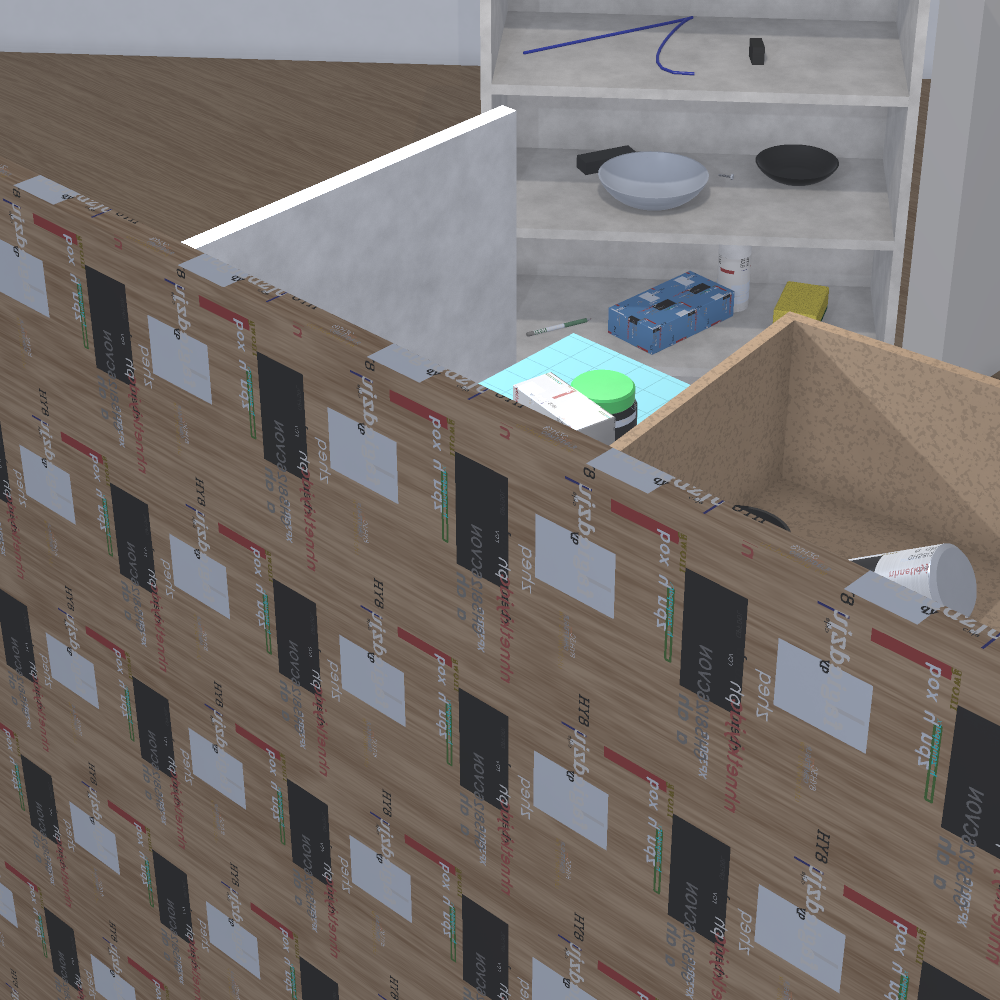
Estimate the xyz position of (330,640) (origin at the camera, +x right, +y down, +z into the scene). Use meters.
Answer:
(-0.099, 0.082, 1.323)

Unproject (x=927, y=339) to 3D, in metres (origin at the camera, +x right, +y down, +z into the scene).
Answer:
(0.744, -0.279, 3.928)

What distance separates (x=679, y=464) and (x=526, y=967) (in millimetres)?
694

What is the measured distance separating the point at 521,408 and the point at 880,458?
94.6 cm

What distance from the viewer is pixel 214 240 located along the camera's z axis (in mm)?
2048

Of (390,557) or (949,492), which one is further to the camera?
(949,492)

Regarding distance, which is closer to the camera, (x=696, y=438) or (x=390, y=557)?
(x=390, y=557)

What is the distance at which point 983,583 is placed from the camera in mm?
1965

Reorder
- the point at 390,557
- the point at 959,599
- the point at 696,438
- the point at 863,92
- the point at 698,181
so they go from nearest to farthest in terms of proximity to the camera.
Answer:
1. the point at 390,557
2. the point at 959,599
3. the point at 696,438
4. the point at 863,92
5. the point at 698,181

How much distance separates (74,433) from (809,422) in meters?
0.835

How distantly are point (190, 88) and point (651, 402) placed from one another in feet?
10.590

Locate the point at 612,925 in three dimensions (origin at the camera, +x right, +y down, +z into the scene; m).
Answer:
(0.062, 0.234, 1.240)

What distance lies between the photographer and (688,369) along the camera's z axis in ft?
11.874

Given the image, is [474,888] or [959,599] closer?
[474,888]

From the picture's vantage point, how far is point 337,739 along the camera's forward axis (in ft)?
4.468

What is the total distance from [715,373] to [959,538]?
10.90 inches

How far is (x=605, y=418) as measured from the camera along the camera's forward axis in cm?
186.8

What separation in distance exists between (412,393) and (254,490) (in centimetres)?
18.0

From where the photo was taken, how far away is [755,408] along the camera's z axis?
6.603 feet

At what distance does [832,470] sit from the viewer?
2068mm

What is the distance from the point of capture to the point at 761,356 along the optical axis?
198.7 cm

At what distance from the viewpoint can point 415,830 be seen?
134.2cm

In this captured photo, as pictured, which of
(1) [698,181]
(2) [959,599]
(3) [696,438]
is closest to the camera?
(2) [959,599]
